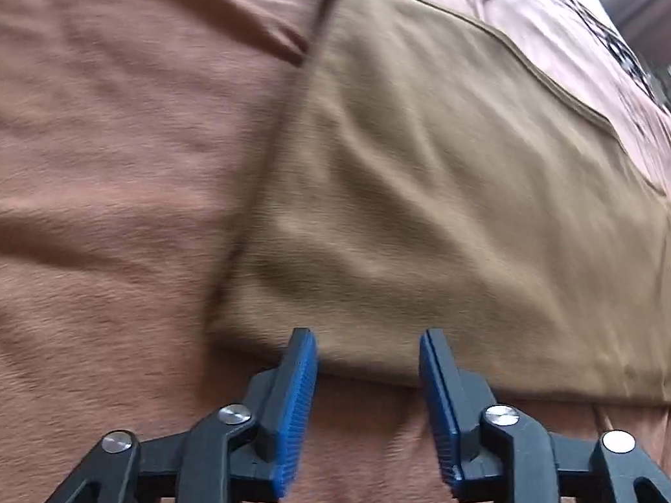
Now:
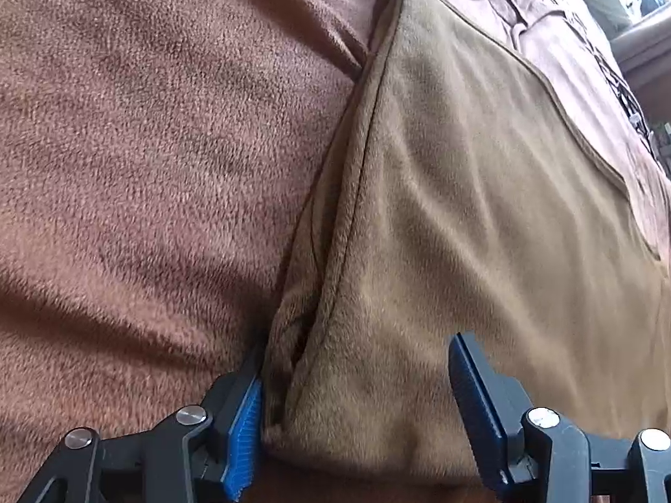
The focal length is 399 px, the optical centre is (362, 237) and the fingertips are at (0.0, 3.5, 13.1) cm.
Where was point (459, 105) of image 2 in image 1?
[397, 70]
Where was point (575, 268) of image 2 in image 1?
[547, 203]
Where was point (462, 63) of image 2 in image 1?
[405, 35]
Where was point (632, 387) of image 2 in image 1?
[635, 314]
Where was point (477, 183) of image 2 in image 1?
[420, 134]
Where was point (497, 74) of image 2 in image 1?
[446, 40]
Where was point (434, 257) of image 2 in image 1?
[374, 193]
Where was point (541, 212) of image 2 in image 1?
[499, 155]
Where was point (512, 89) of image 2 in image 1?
[465, 51]
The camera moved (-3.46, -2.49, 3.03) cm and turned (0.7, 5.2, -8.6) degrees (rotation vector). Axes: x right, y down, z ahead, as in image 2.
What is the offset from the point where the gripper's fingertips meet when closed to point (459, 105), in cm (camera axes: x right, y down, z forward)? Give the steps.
Match in image 1: (397, 70)
Lens distortion: small
Without the rotation = (397, 70) rotated by (-0.7, -5.2, 8.6) degrees = (385, 81)
Shift in x = 385 - 459 = -74 px
Pixels from centre = 385 - 362 = 23 px
Depth = (focal length * move right - pixels from centre * move ahead) / shift = (399 * (-3.46) - 23 * 3.03) / (-74) = (-1380.54 - 69.69) / (-74) = -1450.23 / (-74) = 19.6 cm
Right of the camera: about 5.1 cm
Down from the camera: about -6.9 cm
From the fingertips = (right, down, depth) - fingertips = (5.1, -6.9, 19.6) - (0.0, 3.5, 13.1) = (5.1, -10.4, 6.5) cm
Would the fingertips close on that exact spot? no
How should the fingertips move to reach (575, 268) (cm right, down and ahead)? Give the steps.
Match in image 1: (547, 203)
Lens distortion: too large to triangulate
Depth by eye: about 22.5 cm
Right of the camera: about 13.4 cm
Down from the camera: about 2.0 cm
From the fingertips = (right, down, depth) - fingertips = (13.4, 2.0, 22.5) - (0.0, 3.5, 13.1) = (13.4, -1.5, 9.4) cm
Would the fingertips close on that exact spot? no
